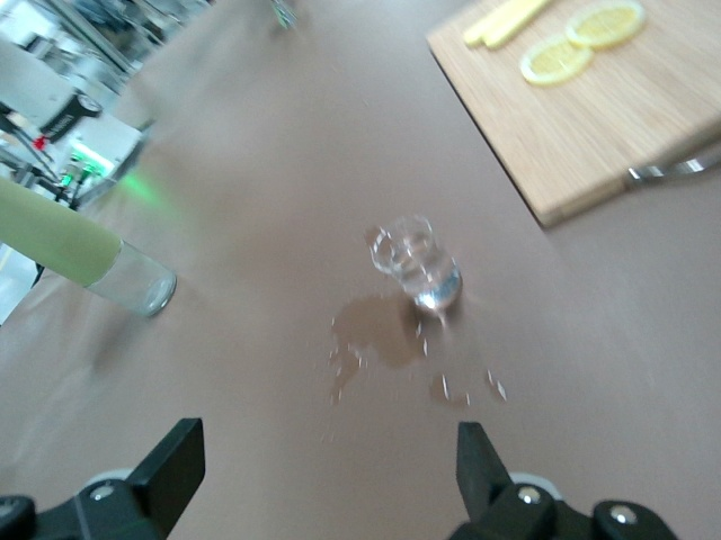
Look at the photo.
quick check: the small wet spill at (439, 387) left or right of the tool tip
Right
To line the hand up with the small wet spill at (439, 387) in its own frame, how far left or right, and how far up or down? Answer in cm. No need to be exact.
6 cm right and 4 cm down
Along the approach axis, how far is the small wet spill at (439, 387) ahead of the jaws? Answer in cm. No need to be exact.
Approx. 13 cm
